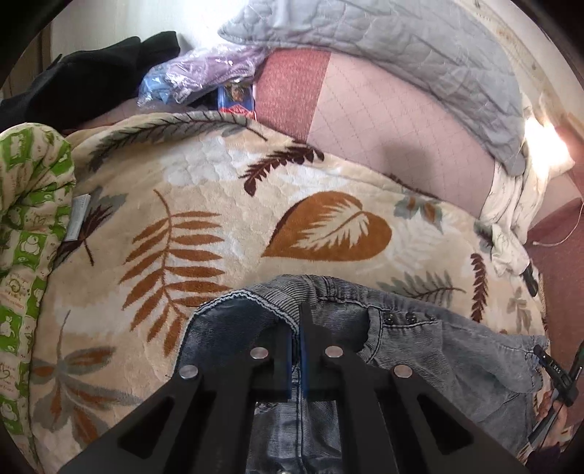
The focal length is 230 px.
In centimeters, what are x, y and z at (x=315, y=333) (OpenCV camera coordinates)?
(1.1, 3.6, 9.4)

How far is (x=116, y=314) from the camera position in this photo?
0.15 m

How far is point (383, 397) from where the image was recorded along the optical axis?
0.209 feet

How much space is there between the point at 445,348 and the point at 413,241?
161 mm

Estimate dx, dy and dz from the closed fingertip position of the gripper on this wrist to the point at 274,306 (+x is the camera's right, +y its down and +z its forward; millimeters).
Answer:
(-9, -6, -14)

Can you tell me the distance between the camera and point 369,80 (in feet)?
0.84

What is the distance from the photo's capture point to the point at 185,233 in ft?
0.69

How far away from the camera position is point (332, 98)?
27.7cm

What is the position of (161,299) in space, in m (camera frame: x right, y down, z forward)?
(-0.115, 0.042, 0.171)

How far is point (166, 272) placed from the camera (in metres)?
0.18

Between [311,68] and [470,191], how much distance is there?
1.277 feet

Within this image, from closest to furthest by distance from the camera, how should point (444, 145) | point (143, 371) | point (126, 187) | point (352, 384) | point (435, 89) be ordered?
point (352, 384) < point (143, 371) < point (126, 187) < point (435, 89) < point (444, 145)

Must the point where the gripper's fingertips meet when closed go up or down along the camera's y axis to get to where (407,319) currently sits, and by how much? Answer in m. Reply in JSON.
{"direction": "down", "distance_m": 0.035}

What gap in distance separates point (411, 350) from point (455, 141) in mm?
372

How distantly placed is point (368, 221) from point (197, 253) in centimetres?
21.7

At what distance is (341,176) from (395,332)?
234mm

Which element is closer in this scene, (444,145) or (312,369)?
(312,369)

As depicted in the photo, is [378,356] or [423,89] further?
[423,89]

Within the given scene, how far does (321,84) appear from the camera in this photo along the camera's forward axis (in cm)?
26.6

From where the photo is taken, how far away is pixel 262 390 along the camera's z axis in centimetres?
6.6

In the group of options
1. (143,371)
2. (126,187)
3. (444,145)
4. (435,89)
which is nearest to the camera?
(143,371)

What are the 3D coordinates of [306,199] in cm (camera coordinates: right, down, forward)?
(1.9, -6.5, 27.8)

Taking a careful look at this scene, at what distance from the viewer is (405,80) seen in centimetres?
25.2

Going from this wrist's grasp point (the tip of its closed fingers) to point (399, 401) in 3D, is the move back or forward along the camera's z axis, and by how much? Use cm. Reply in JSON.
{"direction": "back", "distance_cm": 7.7}

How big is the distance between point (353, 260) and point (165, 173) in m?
0.24

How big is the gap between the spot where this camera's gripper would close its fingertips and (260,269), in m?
0.09
